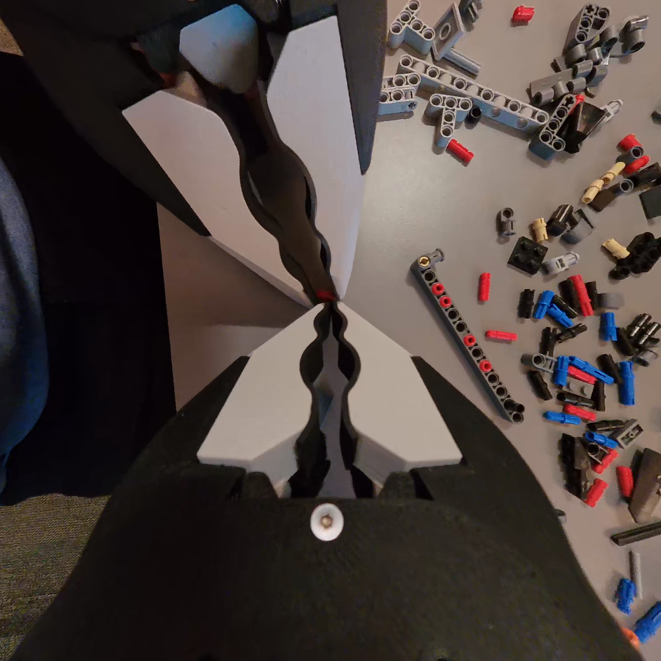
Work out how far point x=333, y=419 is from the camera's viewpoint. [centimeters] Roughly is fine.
15cm
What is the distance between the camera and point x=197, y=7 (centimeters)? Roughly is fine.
7cm
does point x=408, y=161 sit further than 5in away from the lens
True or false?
true
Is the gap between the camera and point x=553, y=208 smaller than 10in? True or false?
true
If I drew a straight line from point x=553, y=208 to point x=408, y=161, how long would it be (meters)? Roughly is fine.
0.09m
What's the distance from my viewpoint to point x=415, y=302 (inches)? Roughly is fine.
6in
